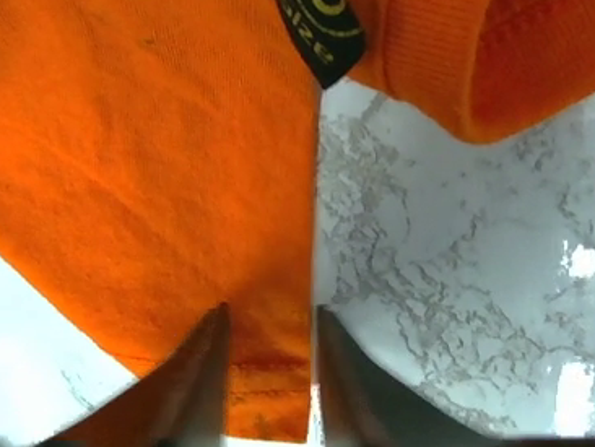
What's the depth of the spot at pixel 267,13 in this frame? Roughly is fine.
~11 centimeters
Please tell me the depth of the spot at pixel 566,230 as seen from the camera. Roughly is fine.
~12 centimeters
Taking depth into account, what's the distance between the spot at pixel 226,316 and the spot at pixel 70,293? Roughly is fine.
~5 centimeters
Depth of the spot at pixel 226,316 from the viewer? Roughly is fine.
~14 centimeters
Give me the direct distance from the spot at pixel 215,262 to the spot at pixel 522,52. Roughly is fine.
~8 centimeters
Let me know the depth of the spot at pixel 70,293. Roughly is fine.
~16 centimeters
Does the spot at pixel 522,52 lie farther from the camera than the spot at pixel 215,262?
No
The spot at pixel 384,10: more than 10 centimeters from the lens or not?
No
